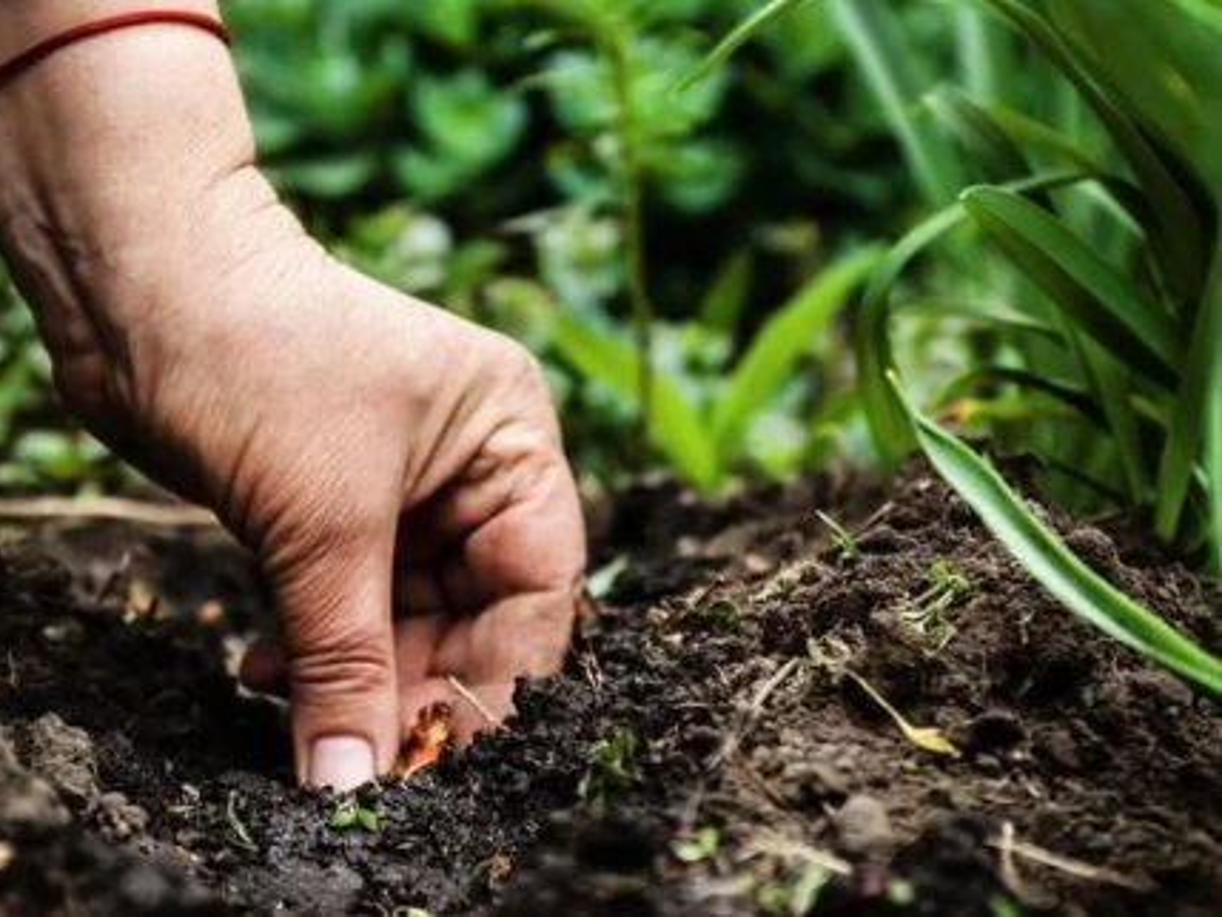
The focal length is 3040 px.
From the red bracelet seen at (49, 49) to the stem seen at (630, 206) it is 296 millimetres.
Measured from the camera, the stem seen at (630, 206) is 902 millimetres away.
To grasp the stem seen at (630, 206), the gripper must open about 5 millimetres.
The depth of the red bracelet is 638 millimetres.
